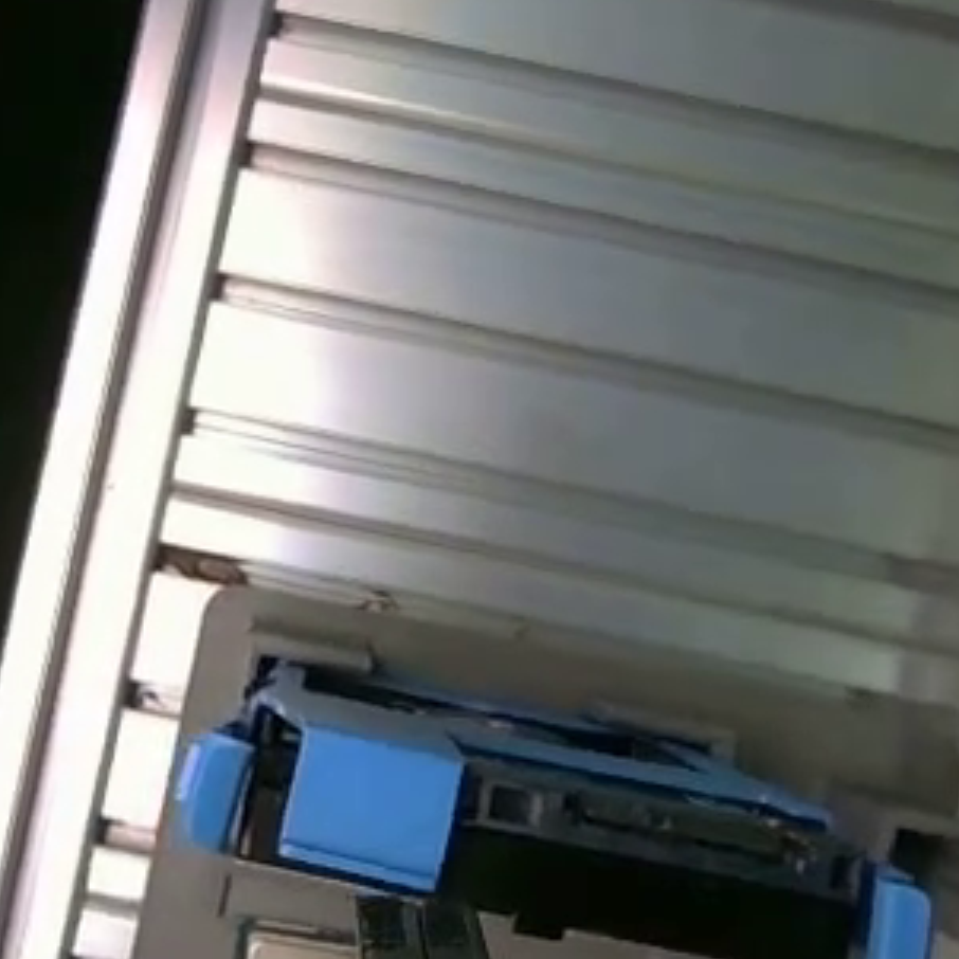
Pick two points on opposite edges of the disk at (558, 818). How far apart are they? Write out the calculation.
Physical size ≈ 11.7 cm
Endpoints: (184, 754), (914, 880)
Size in the image = √((914 − 184)² + (880 − 754)²) = 741 px
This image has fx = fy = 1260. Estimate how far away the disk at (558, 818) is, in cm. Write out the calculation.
Depth = focal length × physical size ÷ size in the image = 1260 × 11.7 ÷ 741 = 19.9 cm
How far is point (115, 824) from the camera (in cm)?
35.8
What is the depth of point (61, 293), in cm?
118.4
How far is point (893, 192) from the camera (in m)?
0.364
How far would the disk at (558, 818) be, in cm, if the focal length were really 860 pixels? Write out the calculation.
Depth = focal length × physical size ÷ size in the image = 860 × 11.7 ÷ 741 = 13.6 cm
